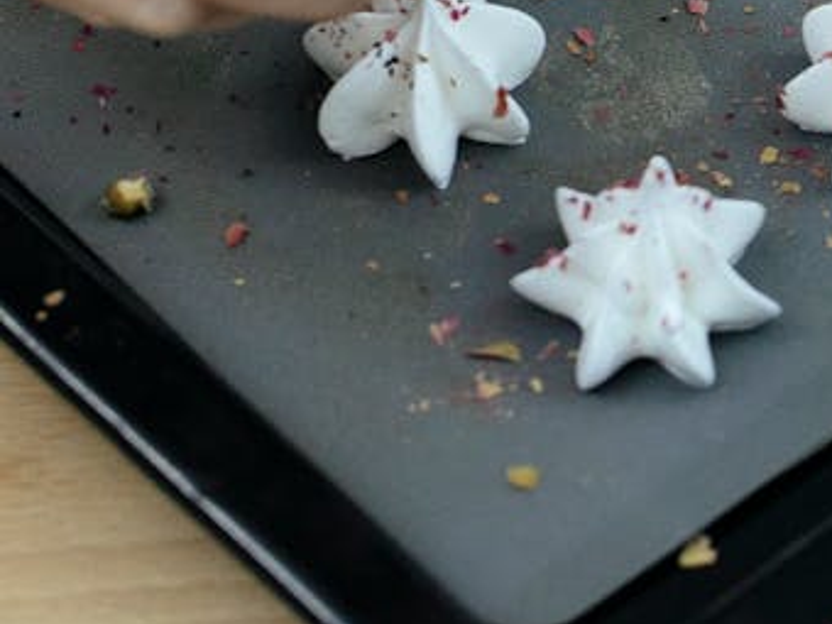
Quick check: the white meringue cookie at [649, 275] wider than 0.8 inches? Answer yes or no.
Yes.
